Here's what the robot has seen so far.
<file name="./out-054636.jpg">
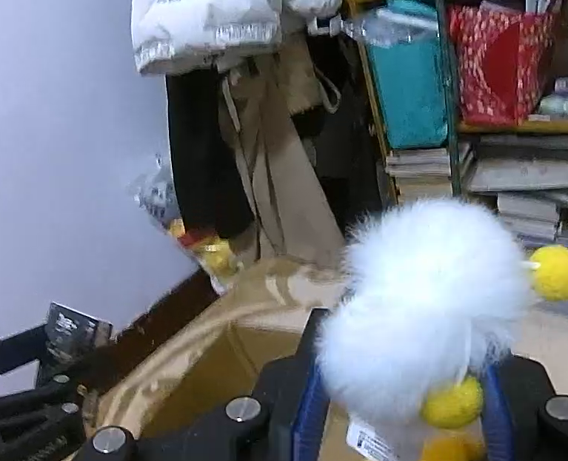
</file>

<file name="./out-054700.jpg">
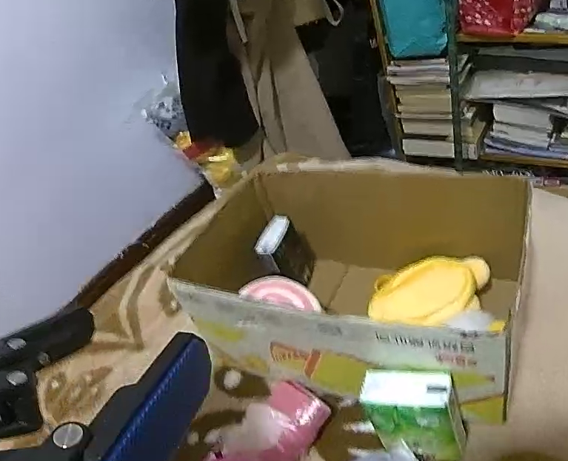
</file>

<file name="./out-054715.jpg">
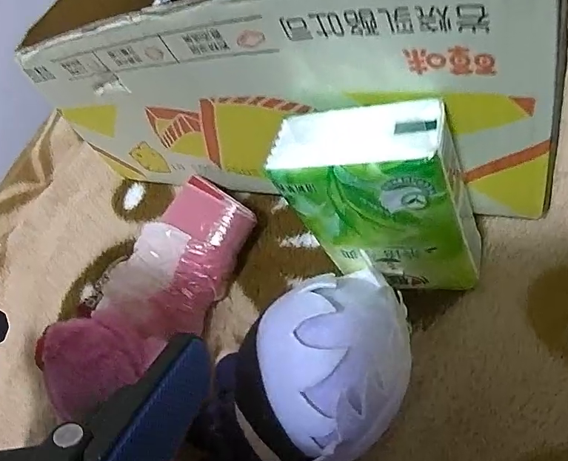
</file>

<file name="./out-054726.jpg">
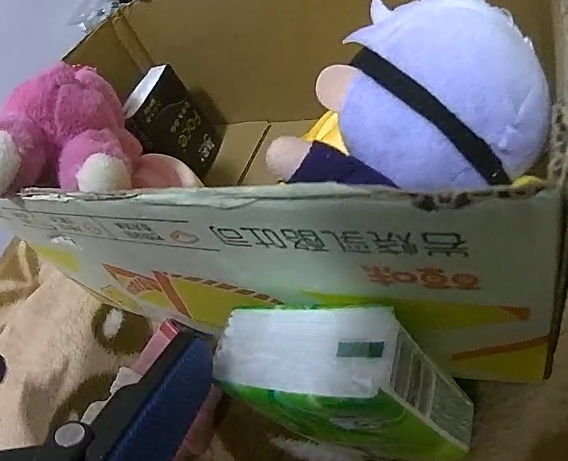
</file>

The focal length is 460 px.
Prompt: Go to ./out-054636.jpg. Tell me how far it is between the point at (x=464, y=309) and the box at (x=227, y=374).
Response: 32.1 cm

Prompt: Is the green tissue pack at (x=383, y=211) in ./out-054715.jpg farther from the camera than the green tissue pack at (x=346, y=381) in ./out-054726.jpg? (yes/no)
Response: yes

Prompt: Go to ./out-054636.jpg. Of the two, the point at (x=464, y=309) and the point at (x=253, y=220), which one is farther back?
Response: the point at (x=253, y=220)

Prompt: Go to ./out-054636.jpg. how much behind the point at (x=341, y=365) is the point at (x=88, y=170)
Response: 108.2 cm

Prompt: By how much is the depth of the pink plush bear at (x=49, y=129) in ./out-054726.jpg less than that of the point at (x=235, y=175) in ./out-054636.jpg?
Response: 100.1 cm

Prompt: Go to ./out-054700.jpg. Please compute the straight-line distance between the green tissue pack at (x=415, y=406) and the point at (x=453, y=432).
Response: 3.8 cm

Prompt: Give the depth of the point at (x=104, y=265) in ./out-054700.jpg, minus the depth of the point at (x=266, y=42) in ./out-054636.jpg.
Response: 51.0 cm

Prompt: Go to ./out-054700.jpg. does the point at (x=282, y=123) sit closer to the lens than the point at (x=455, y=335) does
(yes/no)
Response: no

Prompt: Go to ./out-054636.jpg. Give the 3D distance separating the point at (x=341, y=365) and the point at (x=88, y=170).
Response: 123.3 cm

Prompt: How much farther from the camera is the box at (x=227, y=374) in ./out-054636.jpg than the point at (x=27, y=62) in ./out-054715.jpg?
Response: 19.0 cm

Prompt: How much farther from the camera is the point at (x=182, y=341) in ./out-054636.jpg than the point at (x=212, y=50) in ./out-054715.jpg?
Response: 46.9 cm

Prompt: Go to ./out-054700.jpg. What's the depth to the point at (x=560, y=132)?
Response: 94.8 cm

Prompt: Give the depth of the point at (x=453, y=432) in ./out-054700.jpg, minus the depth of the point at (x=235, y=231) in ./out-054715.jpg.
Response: 4.0 cm

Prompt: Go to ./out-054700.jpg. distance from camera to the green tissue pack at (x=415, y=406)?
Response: 23.7 cm

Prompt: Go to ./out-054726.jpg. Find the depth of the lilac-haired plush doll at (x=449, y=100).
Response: 10.9 cm

